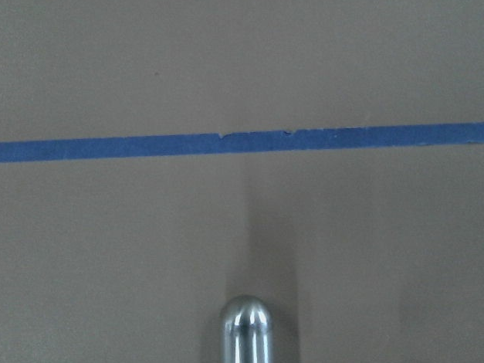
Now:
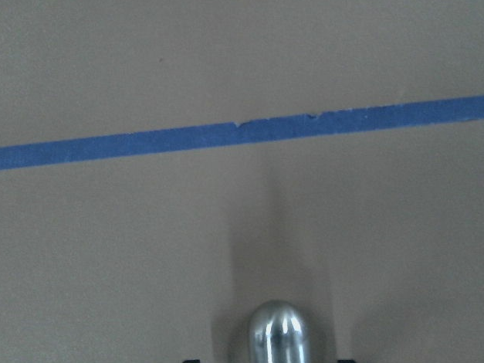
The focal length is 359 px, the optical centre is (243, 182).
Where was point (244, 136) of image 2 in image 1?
[227, 146]
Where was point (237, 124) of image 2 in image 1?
[221, 135]
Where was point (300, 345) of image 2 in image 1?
[265, 336]
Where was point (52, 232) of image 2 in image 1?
[47, 223]
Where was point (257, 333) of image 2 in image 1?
[227, 323]
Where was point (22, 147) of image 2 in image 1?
[24, 144]
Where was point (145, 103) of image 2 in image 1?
[140, 111]
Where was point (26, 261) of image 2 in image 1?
[21, 247]
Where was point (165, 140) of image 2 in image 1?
[156, 146]
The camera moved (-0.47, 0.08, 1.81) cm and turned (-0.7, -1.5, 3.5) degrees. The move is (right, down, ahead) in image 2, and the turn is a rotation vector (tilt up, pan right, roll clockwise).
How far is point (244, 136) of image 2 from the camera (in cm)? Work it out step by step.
Match in image 1: (227, 146)
Lens distortion: small
Without the rotation = (227, 146) rotated by (0.7, 1.5, -3.5) degrees = (234, 142)
Shift in x = 234 - 244 = -10 px
Pixels from centre = 234 - 243 = -9 px
Depth = (focal length × move right - pixels from centre × move ahead) / shift = (359 × (-0.47) - (-9) × 1.81) / (-10) = (-168.73 - (-16.29)) / (-10) = -152.44 / (-10) = 15.2 cm
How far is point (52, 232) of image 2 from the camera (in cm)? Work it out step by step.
Match in image 1: (47, 223)
Lens distortion: small
Without the rotation = (47, 223) rotated by (0.7, 1.5, -3.5) degrees = (62, 229)
Shift in x = 62 - 52 = 10 px
Pixels from centre = 62 - 243 = -181 px
Depth = (focal length × move right - pixels from centre × move ahead) / shift = (359 × (-0.47) - (-181) × 1.81) / 10 = (-168.73 - (-327.61)) / 10 = 158.88 / 10 = 15.9 cm
